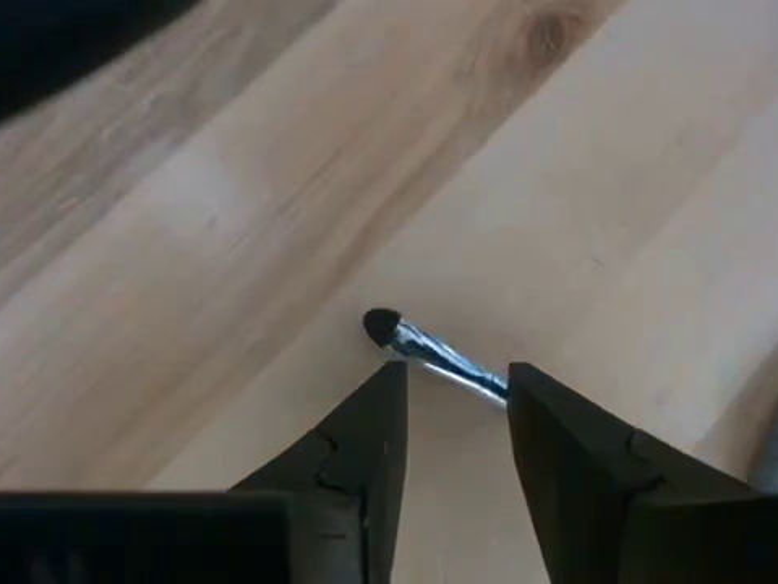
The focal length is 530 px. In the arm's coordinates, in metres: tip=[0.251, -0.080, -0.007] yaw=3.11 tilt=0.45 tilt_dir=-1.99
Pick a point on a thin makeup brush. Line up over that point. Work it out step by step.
Thin makeup brush: at (435, 352)
Going straight down, the gripper lands at: (451, 384)
Error right in the picture ≈ -0.004 m
Error up in the picture ≈ 0.007 m
Picture right, in the arm's axes = (cos(yaw), sin(yaw)) = (cos(3.11), sin(3.11)) = (-1.000, 0.032)
Picture up, in the arm's axes = (-sin(yaw), cos(yaw)) = (-0.032, -1.000)
Move = error right * picture right + error up * picture up = -0.004 * (-1.000, 0.032) + 0.007 * (-0.032, -1.000) = (0.004, -0.007) m
New position = tip + move = (0.251, -0.080) + (0.004, -0.007) = (0.255, -0.087) m
Distance to move = sqrt(0.004^2 + (-0.007)^2) = 0.008 m
Lined up already (within 0.02 m)? 0.008 < 0.02, so yes
